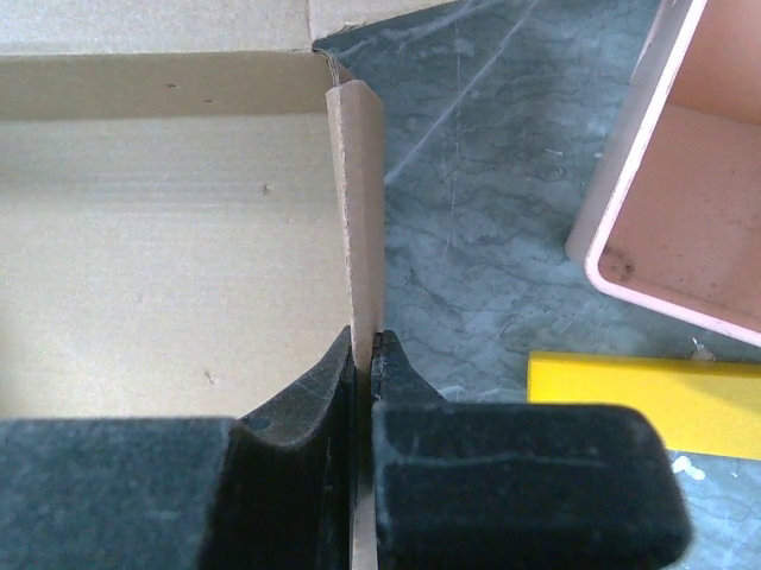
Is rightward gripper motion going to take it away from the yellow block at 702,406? no
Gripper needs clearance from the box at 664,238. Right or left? left
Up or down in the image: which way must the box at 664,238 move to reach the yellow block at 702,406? down
